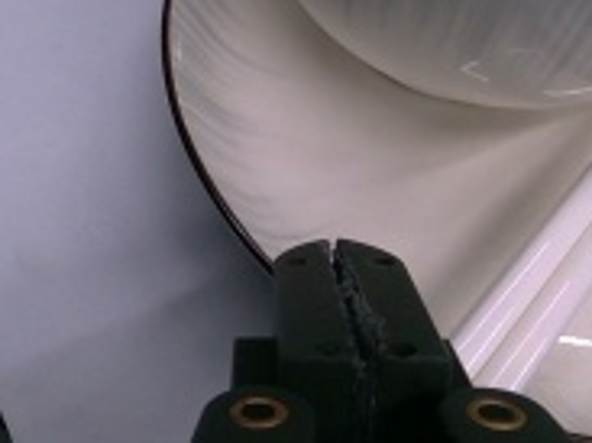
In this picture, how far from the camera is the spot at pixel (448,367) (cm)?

Approximately 7.8 centimetres

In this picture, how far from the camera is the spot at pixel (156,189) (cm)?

Approximately 16.7 centimetres

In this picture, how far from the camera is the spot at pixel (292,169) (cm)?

Approximately 16.2 centimetres

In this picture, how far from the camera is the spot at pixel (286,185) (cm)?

Approximately 15.8 centimetres

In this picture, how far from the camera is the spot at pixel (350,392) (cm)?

Approximately 7.7 centimetres

